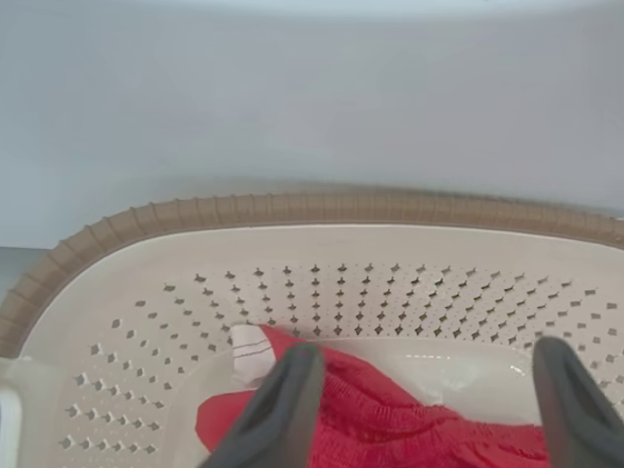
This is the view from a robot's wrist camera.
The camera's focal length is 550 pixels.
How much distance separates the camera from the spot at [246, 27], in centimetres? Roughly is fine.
Roughly 15 centimetres from the viewpoint.
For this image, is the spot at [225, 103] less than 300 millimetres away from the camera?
yes
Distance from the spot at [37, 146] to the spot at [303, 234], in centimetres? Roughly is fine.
roughly 10 centimetres
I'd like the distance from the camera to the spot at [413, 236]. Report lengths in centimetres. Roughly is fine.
22 centimetres, roughly.
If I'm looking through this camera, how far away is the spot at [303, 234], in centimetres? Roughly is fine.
Around 23 centimetres.
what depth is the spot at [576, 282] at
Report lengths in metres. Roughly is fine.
Somewhere near 0.22 metres.
